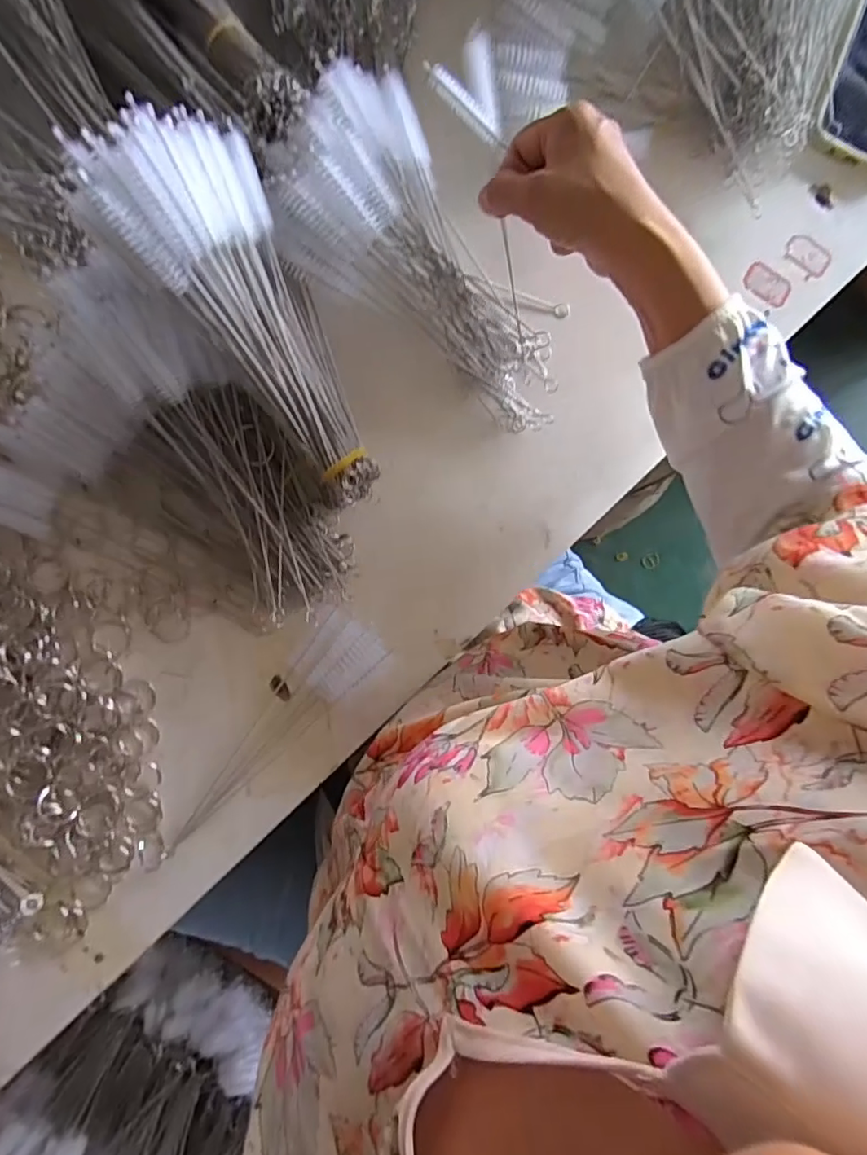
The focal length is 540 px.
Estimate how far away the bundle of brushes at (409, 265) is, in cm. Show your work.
Opposite edges: (331, 65), (535, 429)
Physical size: about 27.6 cm
Apparent size = sqrt((535 - 331)^2 + (429 - 65)^2) = 417 px
Depth = focal length * physical size / apparent size = 540 * 27.6 / 417 = 35.7 cm
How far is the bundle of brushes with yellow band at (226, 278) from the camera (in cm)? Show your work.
Opposite edges: (64, 138), (376, 477)
Physical size: about 25.8 cm
Apparent size = sqrt((376 - 64)^2 + (477 - 138)^2) = 461 px
Depth = focal length * physical size / apparent size = 540 * 25.8 / 461 = 30.2 cm
